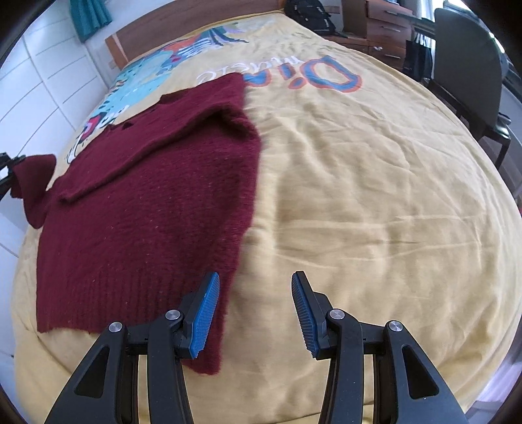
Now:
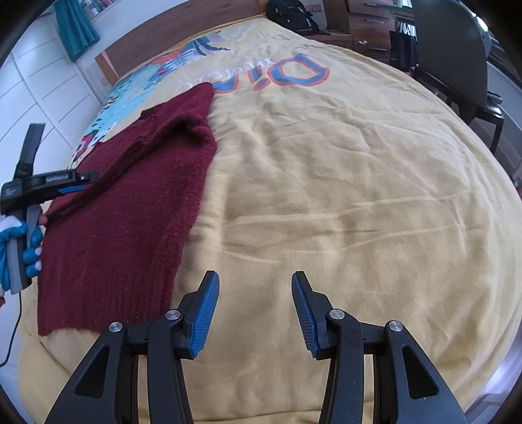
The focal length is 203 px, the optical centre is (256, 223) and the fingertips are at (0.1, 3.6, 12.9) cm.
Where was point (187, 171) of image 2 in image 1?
[235, 165]
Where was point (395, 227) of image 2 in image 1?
[430, 240]
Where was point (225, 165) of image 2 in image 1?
[274, 164]
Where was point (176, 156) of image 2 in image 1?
[215, 148]
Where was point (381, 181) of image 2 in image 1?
[419, 198]
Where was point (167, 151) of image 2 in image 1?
[201, 141]
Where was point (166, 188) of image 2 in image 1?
[207, 182]
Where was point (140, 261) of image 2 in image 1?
[178, 262]
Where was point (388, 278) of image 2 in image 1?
[426, 285]
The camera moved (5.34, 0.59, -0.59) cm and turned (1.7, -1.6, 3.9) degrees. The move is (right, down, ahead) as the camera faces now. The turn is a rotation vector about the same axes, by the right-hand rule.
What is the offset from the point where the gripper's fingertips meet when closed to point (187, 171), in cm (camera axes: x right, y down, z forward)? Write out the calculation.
Same point in image 1: (235, 165)
Lens distortion: too large to triangulate
Depth ≈ 20.0 cm
Right of the camera ≈ -7.3 cm
Down from the camera ≈ -5.5 cm
From the fingertips = (right, down, depth) − fingertips = (-7.3, -5.5, 20.0) − (0.1, 3.6, 12.9) = (-7.4, -9.1, 7.1) cm
If I closed now, would that point be between the fingertips? no
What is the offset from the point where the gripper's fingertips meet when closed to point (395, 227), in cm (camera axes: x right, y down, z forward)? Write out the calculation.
Same point in image 1: (430, 240)
Lens distortion: too large to triangulate
Depth ≈ 13.4 cm
Right of the camera ≈ 11.2 cm
Down from the camera ≈ 0.3 cm
From the fingertips = (right, down, depth) − fingertips = (11.2, 0.3, 13.4) − (0.1, 3.6, 12.9) = (11.1, -3.3, 0.5) cm
If I closed now, would that point be between the fingertips? no
